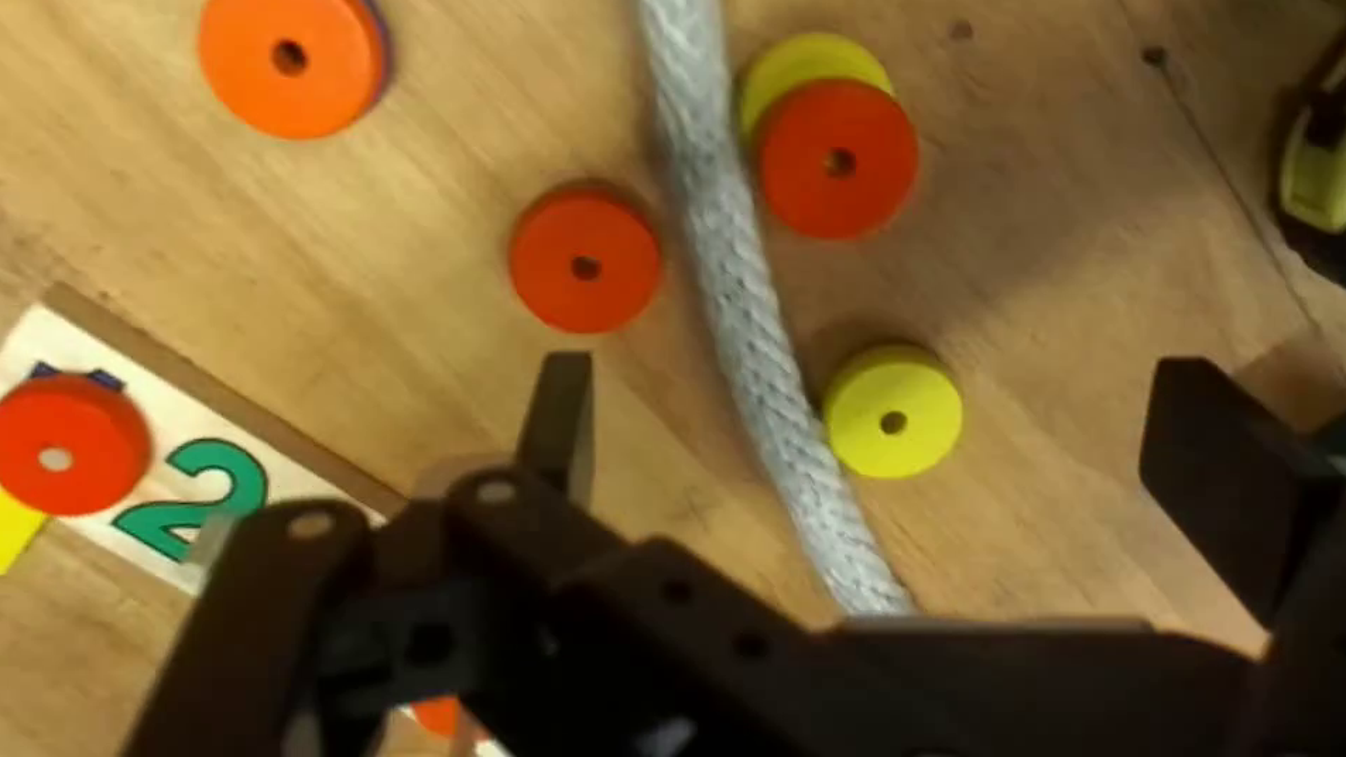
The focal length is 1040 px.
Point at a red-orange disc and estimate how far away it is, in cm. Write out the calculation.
Pixel: (69, 448)
Opposite edges: (12, 390), (121, 499)
Apparent size = sqrt((121 - 12)^2 + (499 - 390)^2) = 154 px
Real size: about 3.6 cm
Depth = focal length * real size / apparent size = 1040 * 3.6 / 154 = 24.3 cm
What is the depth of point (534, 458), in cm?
12.7
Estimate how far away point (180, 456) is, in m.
0.26
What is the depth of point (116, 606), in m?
0.29
